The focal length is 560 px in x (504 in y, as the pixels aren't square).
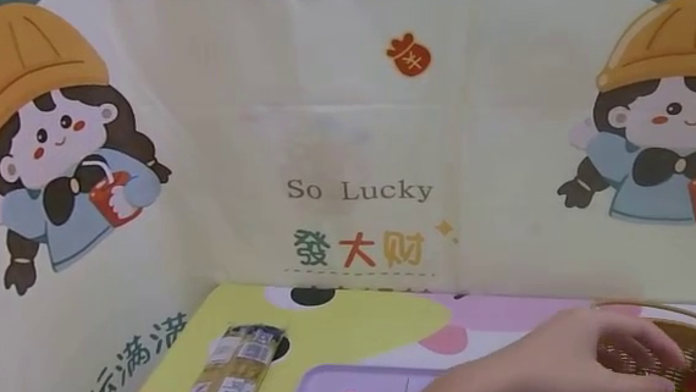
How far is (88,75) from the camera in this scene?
0.764 m

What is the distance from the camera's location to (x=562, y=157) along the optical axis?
741 millimetres

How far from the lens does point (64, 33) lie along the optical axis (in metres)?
0.730

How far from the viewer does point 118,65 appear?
78.4 cm

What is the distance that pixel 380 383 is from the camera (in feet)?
2.242

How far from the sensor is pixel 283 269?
905mm

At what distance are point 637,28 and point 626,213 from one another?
27.7cm

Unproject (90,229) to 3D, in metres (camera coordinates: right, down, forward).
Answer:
(-0.333, 0.051, 0.800)

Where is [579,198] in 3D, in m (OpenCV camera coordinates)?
(0.325, 0.004, 0.758)

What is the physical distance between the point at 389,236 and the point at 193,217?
29.5 centimetres

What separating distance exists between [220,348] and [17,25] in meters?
0.471

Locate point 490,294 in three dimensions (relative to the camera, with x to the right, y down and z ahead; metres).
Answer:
(0.217, 0.167, 0.836)

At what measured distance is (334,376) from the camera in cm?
71.5

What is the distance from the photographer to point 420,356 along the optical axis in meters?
0.729

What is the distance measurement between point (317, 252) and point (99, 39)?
0.422 metres

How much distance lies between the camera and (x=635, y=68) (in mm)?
660
